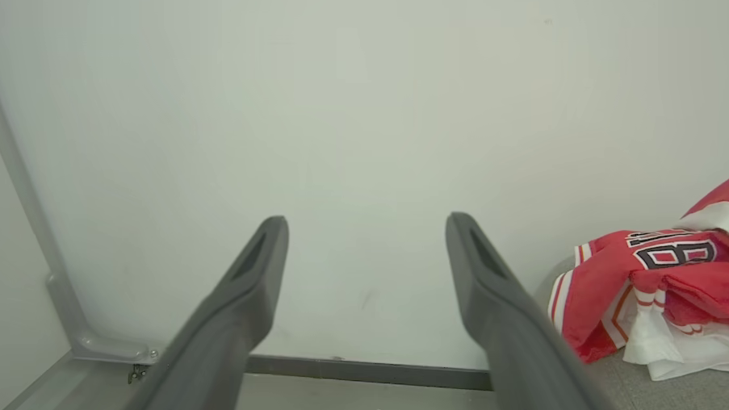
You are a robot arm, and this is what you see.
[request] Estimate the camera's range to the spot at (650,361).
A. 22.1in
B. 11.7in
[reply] B
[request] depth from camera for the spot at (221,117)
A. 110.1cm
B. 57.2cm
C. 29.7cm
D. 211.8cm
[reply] B
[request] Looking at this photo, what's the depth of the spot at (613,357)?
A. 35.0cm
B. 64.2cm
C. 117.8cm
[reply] A
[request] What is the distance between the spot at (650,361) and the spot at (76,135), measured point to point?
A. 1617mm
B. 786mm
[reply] B
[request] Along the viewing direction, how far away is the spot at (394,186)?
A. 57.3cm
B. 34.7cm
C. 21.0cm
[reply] A
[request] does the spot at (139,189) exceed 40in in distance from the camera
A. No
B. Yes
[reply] A
